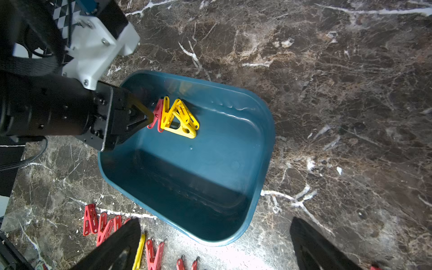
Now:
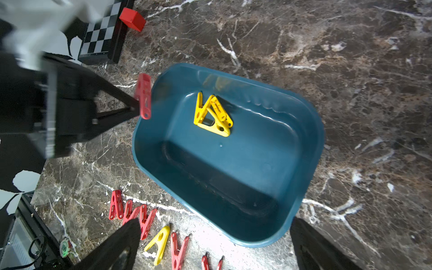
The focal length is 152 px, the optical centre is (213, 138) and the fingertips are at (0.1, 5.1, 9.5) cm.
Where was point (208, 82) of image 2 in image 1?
[172, 87]
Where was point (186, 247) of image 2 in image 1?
[162, 253]
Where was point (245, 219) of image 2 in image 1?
[216, 219]
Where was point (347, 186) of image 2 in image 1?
[303, 174]
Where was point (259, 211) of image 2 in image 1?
[230, 208]
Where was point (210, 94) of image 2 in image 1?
[176, 98]
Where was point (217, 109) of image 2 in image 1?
[182, 112]
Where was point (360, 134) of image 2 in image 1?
[311, 124]
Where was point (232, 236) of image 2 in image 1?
[202, 239]
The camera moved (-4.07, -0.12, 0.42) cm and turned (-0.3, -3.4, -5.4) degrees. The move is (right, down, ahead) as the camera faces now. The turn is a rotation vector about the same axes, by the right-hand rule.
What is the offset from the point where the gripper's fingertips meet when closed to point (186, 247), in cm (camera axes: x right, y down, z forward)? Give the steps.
Same point in image 1: (162, 253)
Lens distortion: small
Without the rotation = (162, 253) rotated by (0.3, 3.4, 5.4) degrees = (162, 245)
Disparity in x = 162 - 186 = -24 px
Pixels from centre = 162 - 213 = -51 px
Depth = (focal length · move right - pixels from centre · move ahead) / disparity = (152 · (-4.07) - (-51) · 0.42) / (-24) = (-618.64 - (-21.42)) / (-24) = -597.22 / (-24) = 24.9 cm
Right of the camera ≈ -4.4 cm
Down from the camera ≈ 16.6 cm
Offset = (right, down, depth) - fingertips = (-4.4, 16.6, 24.9) - (0.1, 5.1, 9.5) = (-4.5, 11.5, 15.4) cm
If I closed now, would that point be between the fingertips? no
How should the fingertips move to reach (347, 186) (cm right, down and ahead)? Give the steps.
Same point in image 1: (303, 174)
Lens distortion: small
Without the rotation = (303, 174) rotated by (0.3, 3.4, 5.4) degrees = (312, 184)
Disparity in x = 312 - 347 = -35 px
Pixels from centre = 312 - 213 = 99 px
Depth = (focal length · move right - pixels from centre · move ahead) / disparity = (152 · (-4.07) - 99 · 0.42) / (-35) = (-618.64 - 41.58) / (-35) = -660.22 / (-35) = 18.9 cm
Right of the camera ≈ 16.8 cm
Down from the camera ≈ 5.6 cm
Offset = (right, down, depth) - fingertips = (16.8, 5.6, 18.9) - (0.1, 5.1, 9.5) = (16.7, 0.5, 9.4) cm
If I closed now, would that point be between the fingertips? no
